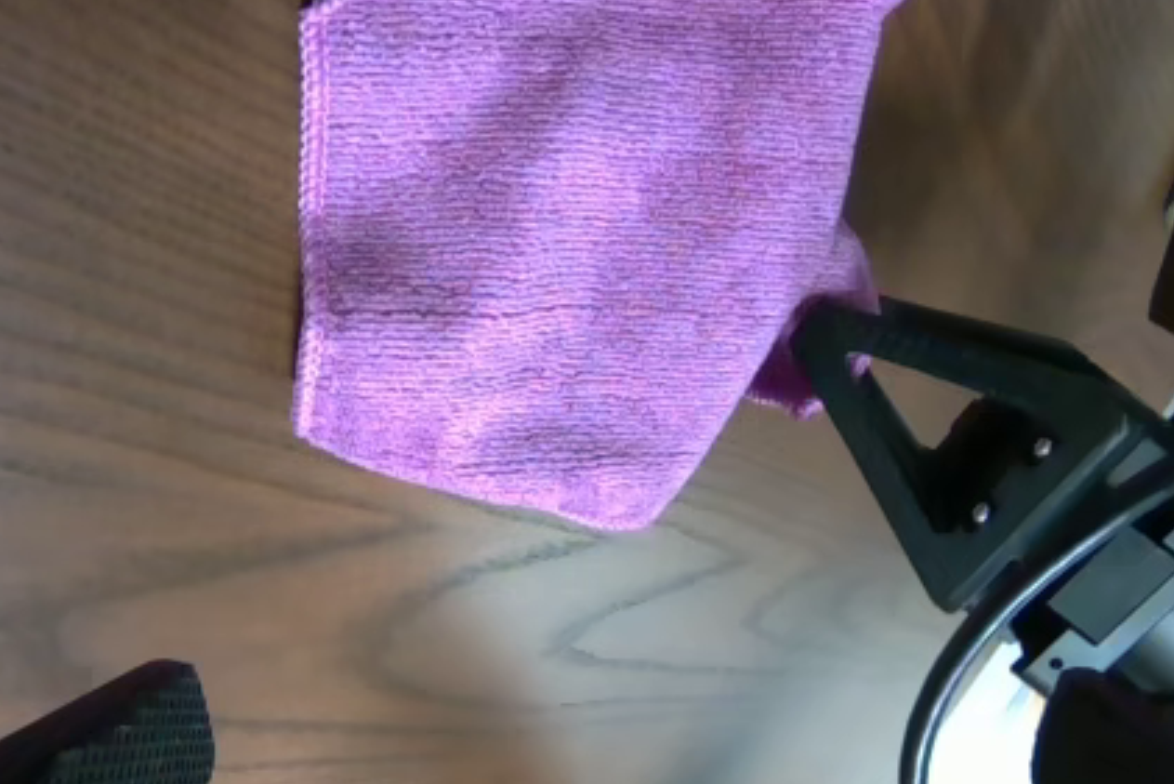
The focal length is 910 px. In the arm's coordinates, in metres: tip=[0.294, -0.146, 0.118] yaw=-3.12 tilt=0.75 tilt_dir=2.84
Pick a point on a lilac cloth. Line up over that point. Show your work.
Lilac cloth: at (589, 48)
Going straight down, the gripper lands at: (151, 239)
Error right in the image ≈ 0.096 m
Error up in the image ≈ 0.020 m
Image right, in the arm's axes = (cos(yaw), sin(yaw)) = (cos(-3.12), sin(-3.12)) = (-1.000, -0.022)
Image up, in the arm's axes = (-sin(yaw), cos(yaw)) = (0.022, -1.000)
Move = error right × image right + error up × image up = 0.096 × (-1.000, -0.022) + 0.020 × (0.022, -1.000) = (-0.096, -0.022) m
Target = tip + move = (0.294, -0.146) + (-0.096, -0.022) = (0.198, -0.168) m
Distance to move = √((-0.096)² + (-0.022)²) = 0.098 m
Lined up to begin with (within 0.02 m)? 0.098 ≥ 0.02, so no
